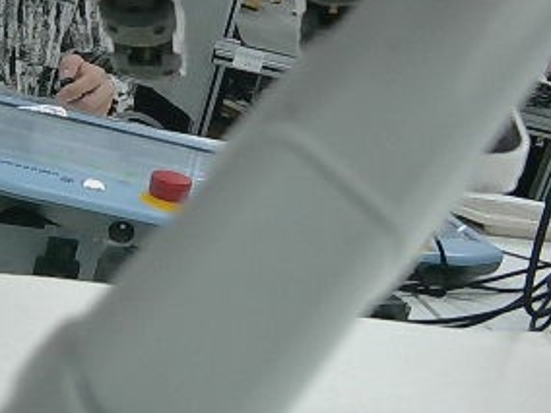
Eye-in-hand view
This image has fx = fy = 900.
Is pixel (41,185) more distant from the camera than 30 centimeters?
yes

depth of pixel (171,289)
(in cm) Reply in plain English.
Roughly 7.7 centimeters.

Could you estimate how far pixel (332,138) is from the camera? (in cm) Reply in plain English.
Estimated at 7.7 centimeters.

